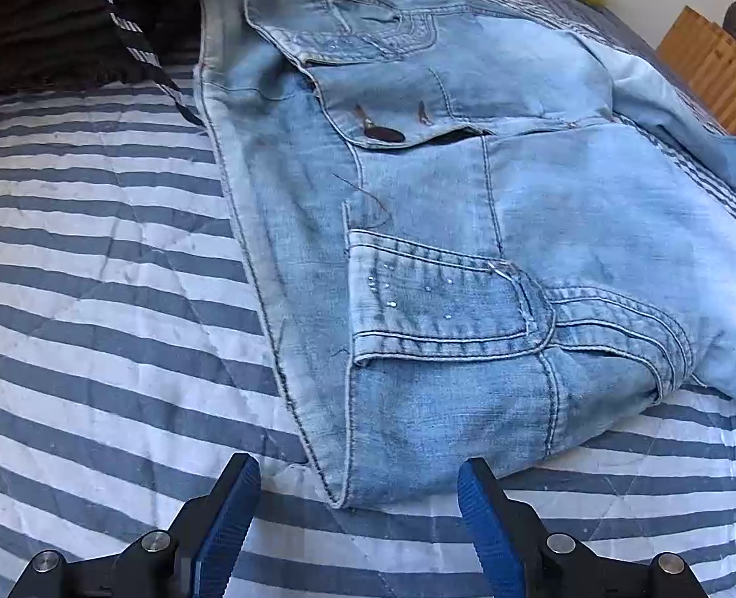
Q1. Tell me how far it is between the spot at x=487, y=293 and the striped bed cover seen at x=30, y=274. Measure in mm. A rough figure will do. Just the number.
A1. 205

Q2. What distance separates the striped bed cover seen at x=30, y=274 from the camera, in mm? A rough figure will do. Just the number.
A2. 137

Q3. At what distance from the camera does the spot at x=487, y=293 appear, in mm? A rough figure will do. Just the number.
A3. 159

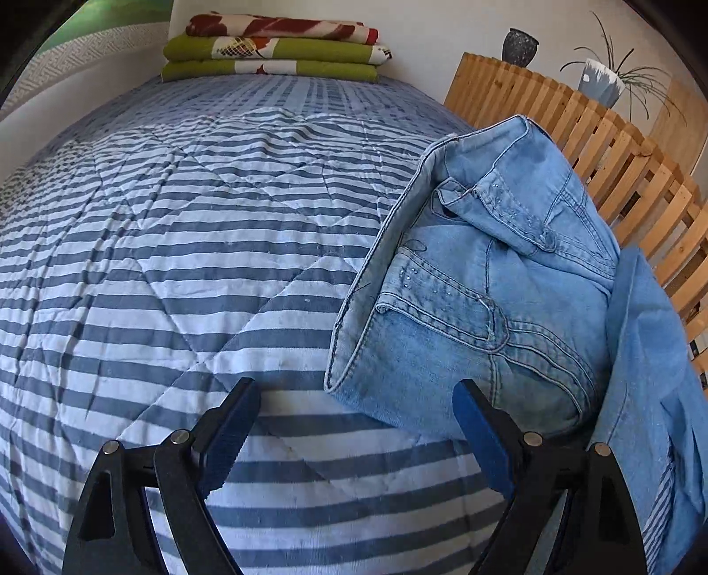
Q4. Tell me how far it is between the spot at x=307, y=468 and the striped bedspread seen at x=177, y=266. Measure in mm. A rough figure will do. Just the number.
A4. 134

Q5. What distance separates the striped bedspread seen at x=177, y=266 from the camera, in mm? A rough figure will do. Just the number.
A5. 141

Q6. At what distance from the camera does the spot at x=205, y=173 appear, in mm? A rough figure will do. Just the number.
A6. 200

